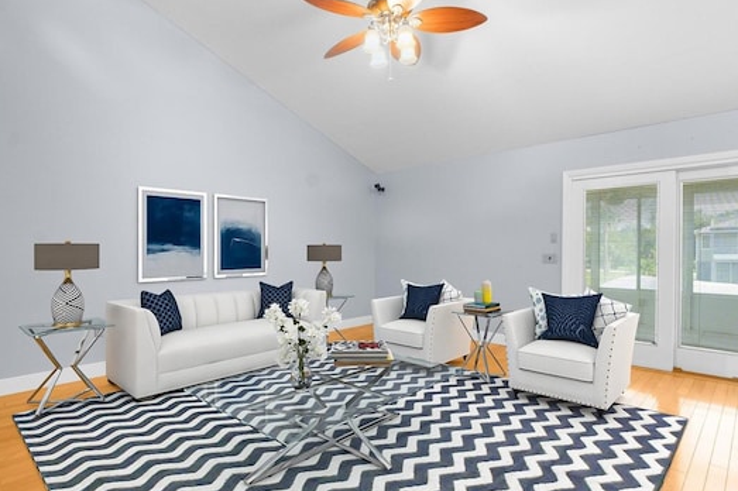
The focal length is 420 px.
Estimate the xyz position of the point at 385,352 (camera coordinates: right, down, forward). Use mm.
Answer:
(106, 687, 2699)

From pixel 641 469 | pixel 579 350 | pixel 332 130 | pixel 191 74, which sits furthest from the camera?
pixel 332 130

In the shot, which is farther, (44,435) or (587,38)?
(587,38)

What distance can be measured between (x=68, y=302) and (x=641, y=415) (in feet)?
14.8

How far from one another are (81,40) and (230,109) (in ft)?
5.22

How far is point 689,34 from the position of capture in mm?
3350

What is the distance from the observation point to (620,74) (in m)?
3.86

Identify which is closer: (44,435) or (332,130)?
(44,435)

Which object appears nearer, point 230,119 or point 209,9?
point 209,9

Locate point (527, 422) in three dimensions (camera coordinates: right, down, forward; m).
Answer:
(1.11, 1.25, 2.98)

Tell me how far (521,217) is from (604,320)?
2023 mm

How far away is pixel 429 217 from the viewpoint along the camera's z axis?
620 cm

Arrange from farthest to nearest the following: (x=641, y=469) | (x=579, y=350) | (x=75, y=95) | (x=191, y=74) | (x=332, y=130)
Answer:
(x=332, y=130), (x=191, y=74), (x=75, y=95), (x=579, y=350), (x=641, y=469)

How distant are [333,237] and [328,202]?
0.54 m

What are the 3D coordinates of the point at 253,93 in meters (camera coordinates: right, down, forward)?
(-1.48, -1.93, 5.34)

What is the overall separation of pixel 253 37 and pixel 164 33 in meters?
0.97

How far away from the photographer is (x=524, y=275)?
523cm

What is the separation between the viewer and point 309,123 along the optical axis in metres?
6.01

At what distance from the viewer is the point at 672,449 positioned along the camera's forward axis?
2.61 m

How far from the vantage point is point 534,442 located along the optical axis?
267 cm

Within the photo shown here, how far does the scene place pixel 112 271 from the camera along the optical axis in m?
4.15

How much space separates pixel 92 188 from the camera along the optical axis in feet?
13.2

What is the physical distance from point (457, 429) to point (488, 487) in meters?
0.69
